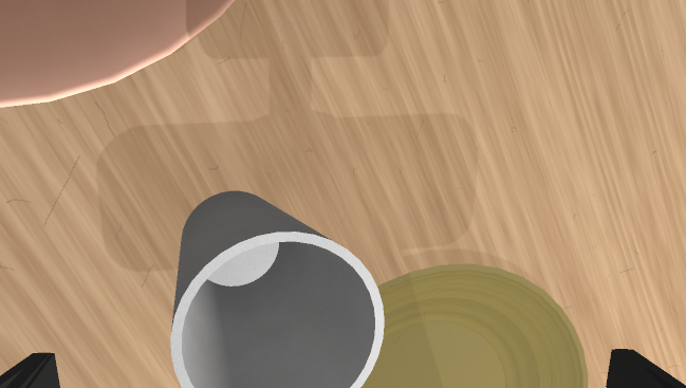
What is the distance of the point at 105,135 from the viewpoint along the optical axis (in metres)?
0.27

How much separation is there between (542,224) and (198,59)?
0.622 feet

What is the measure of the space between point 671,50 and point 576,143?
6.9 centimetres

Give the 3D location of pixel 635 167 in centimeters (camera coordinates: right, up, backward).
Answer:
(15.4, 1.4, -35.4)

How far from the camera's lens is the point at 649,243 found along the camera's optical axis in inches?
14.47

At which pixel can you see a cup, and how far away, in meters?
(270,317), 0.269 meters

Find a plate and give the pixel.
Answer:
(458,381)

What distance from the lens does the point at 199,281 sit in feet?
0.62

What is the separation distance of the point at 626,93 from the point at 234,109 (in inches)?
7.83

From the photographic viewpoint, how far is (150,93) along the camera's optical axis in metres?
0.28

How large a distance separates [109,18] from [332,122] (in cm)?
10.2

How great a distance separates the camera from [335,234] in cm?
31.2

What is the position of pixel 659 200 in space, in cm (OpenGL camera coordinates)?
(17.1, -0.3, -36.3)

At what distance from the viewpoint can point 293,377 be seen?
0.752 ft

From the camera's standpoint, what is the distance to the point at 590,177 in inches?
13.66

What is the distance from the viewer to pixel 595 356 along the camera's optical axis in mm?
374
